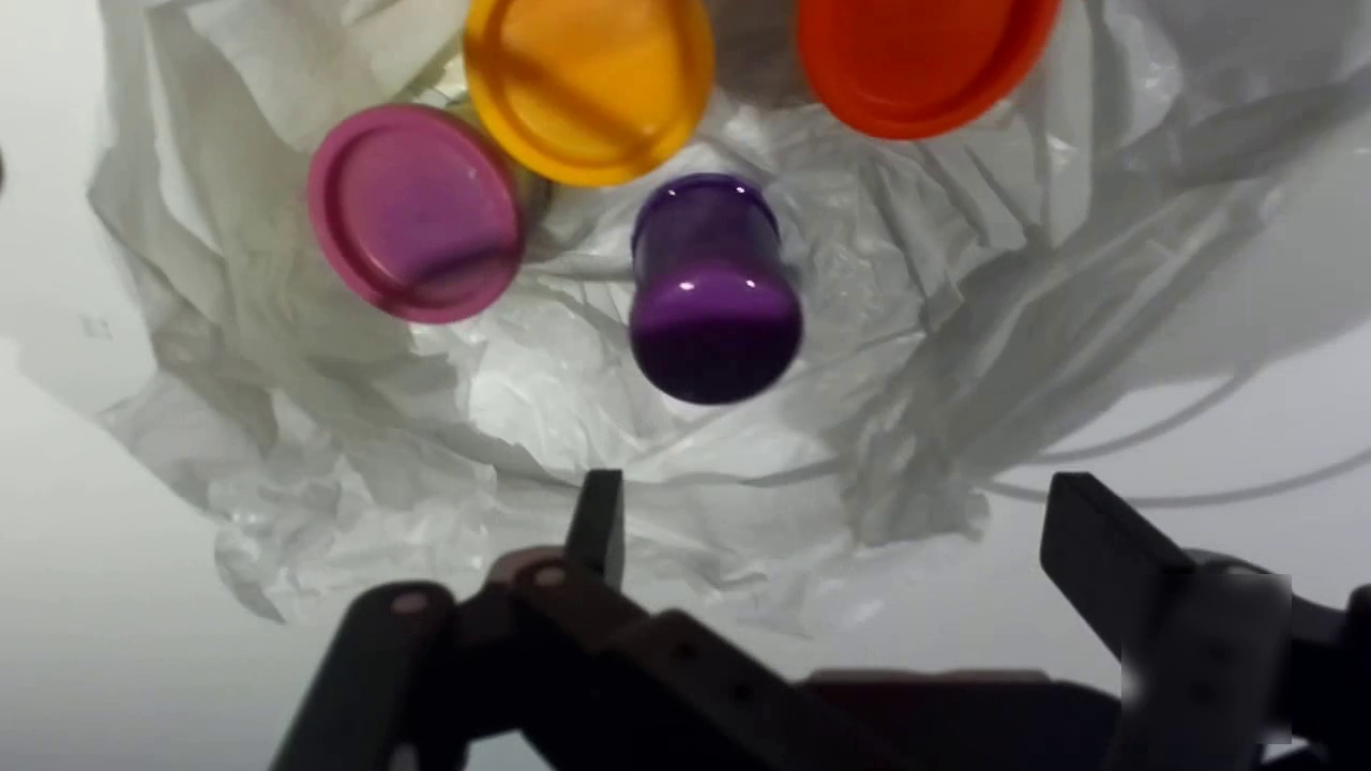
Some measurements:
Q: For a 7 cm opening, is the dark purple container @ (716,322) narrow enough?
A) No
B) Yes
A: B)
